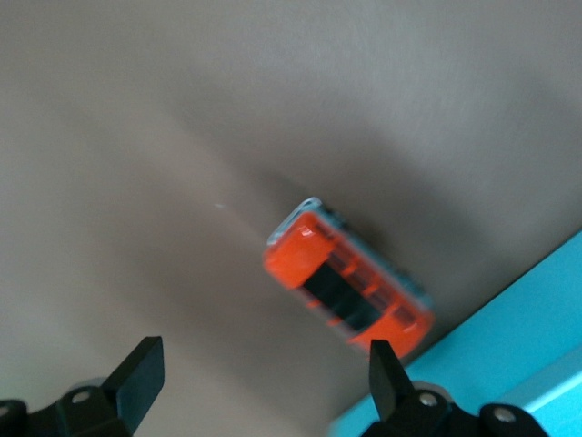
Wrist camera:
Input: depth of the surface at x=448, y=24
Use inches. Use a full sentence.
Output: The surface at x=448, y=24 appears at a camera distance of 8.5 inches.
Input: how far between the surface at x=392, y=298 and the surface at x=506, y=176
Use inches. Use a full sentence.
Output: The surface at x=506, y=176 lies at a distance from the surface at x=392, y=298 of about 4.4 inches.
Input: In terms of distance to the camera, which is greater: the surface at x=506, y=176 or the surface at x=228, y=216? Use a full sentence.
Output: Depth comparison of the surface at x=506, y=176 and the surface at x=228, y=216: the farther is the surface at x=228, y=216.
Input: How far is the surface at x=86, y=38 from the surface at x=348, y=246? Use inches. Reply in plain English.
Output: Straight-line distance, the surface at x=86, y=38 to the surface at x=348, y=246: 9.7 inches.
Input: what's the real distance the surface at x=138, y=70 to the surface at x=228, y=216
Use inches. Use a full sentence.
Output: The direct distance between the surface at x=138, y=70 and the surface at x=228, y=216 works out to 5.0 inches.
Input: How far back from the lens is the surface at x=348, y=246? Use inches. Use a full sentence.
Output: The scene depth at the surface at x=348, y=246 is 8.8 inches.
